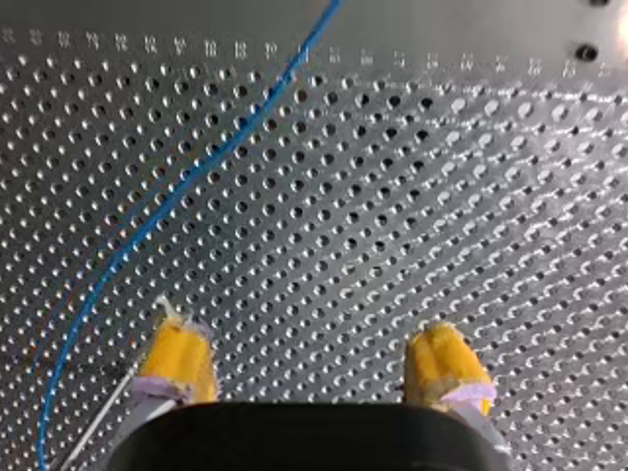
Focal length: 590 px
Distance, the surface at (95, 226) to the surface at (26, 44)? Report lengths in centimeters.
13.3 centimeters

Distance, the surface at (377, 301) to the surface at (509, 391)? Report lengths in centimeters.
12.6 centimeters

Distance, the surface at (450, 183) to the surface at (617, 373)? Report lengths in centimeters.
19.4 centimeters

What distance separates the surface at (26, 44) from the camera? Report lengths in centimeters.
39.6 centimeters

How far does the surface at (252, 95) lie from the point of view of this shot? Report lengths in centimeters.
38.9 centimeters

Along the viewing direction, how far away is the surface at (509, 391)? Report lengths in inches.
17.9 inches

